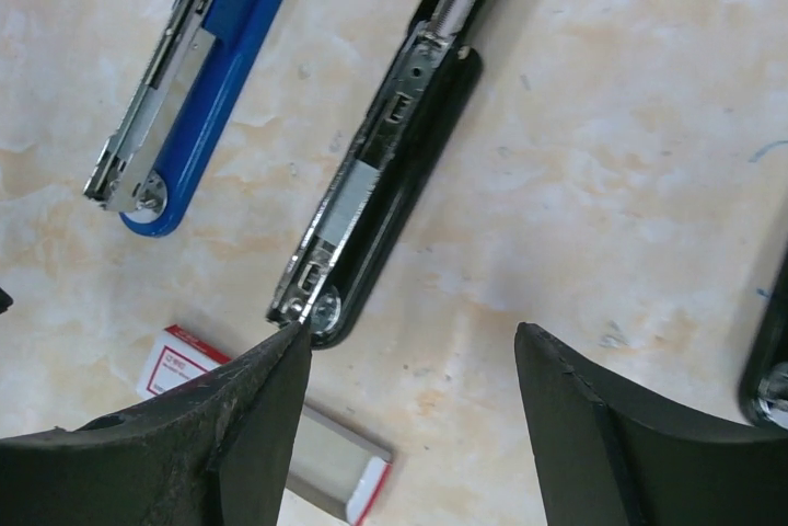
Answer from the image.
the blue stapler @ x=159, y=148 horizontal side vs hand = left
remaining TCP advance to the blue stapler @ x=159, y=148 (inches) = 4.1
